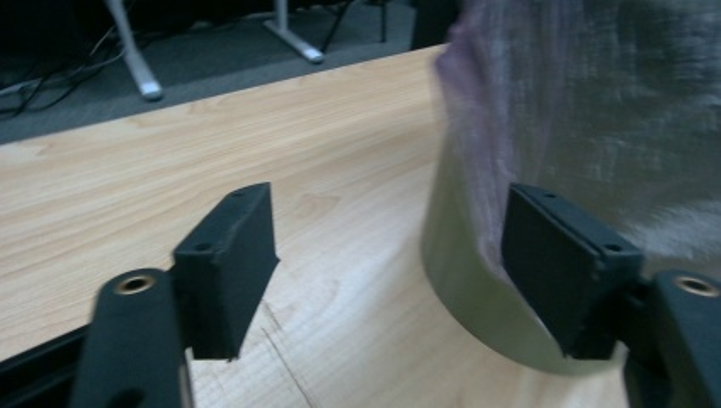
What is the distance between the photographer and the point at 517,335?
20.4 centimetres

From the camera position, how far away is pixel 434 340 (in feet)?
0.727

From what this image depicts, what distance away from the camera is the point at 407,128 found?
1.239ft

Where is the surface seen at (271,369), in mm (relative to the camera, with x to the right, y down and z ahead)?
(-48, 90, 199)

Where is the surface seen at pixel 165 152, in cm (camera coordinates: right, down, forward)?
(-16.3, -4.4, 30.7)

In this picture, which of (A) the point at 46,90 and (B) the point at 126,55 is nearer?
(A) the point at 46,90

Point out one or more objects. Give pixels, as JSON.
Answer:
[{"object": "bag", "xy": [596, 102]}]

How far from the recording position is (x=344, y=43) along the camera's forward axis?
1.992 meters

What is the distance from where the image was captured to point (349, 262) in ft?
0.830

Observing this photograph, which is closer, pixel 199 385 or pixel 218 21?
pixel 199 385

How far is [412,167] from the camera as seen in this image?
335 millimetres

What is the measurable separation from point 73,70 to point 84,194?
1.676 m

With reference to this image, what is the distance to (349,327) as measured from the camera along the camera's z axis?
221 millimetres

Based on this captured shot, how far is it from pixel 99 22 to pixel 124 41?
0.439 feet

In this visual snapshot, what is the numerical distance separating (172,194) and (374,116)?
0.684 feet

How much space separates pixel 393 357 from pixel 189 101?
5.049 feet

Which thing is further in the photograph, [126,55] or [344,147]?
[126,55]

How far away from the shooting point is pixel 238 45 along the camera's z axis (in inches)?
73.29
